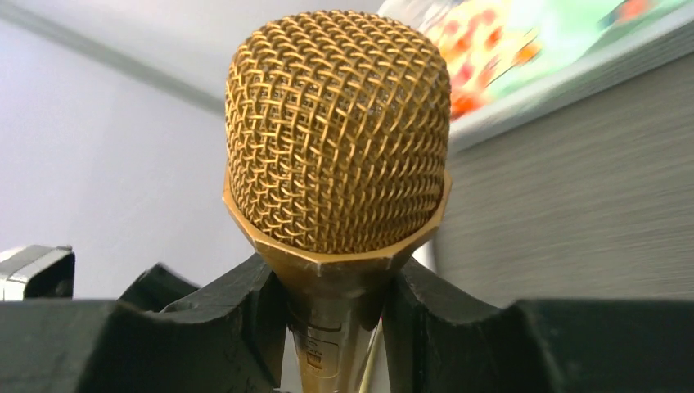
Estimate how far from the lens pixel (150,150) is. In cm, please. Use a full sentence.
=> The estimated depth of pixel (150,150) from the camera is 77 centimeters.
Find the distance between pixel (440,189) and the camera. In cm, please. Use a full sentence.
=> From the lens, pixel (440,189) is about 8 centimeters away.
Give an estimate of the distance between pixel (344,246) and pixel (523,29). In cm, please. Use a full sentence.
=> The distance of pixel (344,246) from pixel (523,29) is about 41 centimeters.
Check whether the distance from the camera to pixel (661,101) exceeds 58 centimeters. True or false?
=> False
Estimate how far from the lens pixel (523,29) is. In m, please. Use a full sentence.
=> Relative to the camera, pixel (523,29) sits at a depth of 0.38 meters.
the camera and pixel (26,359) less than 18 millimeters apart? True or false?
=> False
